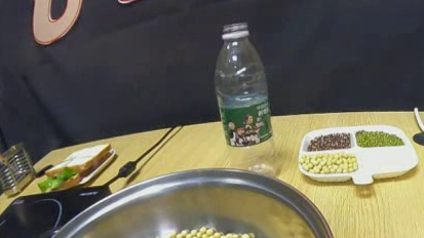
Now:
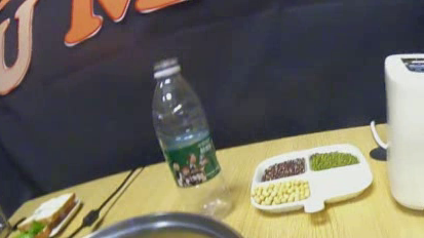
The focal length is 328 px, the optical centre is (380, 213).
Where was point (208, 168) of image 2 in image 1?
[263, 131]
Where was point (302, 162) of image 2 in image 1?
[348, 137]
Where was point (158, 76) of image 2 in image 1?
[226, 38]
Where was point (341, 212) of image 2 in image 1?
[385, 188]
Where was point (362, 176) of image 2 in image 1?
[408, 158]
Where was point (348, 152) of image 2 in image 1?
[393, 133]
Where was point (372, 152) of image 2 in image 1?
[415, 136]
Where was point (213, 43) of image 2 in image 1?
[268, 15]
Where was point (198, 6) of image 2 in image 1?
out of view
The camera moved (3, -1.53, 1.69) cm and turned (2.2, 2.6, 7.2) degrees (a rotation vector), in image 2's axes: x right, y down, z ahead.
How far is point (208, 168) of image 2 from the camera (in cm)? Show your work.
Same point in image 1: (263, 131)
Lens distortion: too large to triangulate
Depth by eye ≈ 33.3 cm
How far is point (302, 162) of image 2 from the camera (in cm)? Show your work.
Same point in image 1: (348, 137)
Lens distortion: too large to triangulate
Depth by eye ≈ 44.0 cm
